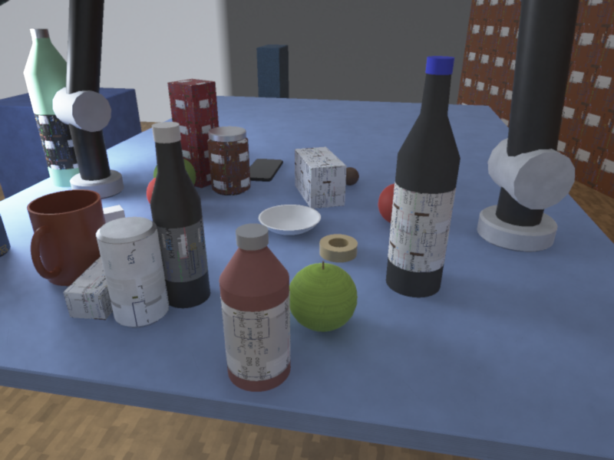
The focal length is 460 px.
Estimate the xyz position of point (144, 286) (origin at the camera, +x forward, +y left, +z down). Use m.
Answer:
(0.534, 0.189, 0.066)

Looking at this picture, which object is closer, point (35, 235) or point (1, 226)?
point (35, 235)

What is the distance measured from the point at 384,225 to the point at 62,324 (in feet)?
1.72

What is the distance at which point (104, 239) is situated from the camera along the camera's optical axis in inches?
19.91

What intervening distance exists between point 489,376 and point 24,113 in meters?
2.00

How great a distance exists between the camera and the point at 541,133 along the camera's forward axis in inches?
26.38

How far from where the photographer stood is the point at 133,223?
1.766 ft

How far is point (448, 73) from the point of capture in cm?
51.4

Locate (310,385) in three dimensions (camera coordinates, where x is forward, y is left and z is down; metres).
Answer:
(0.474, -0.004, 0.161)

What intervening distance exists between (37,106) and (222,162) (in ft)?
1.27

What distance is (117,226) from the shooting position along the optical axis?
0.53 m

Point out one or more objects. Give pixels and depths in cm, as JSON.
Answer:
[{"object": "mug", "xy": [65, 234], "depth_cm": 60.6}, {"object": "bottle", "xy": [178, 221], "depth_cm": 54.0}, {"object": "bowl", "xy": [289, 219], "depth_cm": 83.1}, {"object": "phone", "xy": [265, 169], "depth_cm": 107.1}]

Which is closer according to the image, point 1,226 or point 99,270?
point 99,270

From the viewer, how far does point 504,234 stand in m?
0.73

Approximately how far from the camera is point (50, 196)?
2.157 ft

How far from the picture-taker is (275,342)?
0.45 meters

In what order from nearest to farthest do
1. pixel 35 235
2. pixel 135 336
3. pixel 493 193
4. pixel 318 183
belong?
1. pixel 135 336
2. pixel 35 235
3. pixel 318 183
4. pixel 493 193

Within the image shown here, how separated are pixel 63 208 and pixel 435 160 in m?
0.53
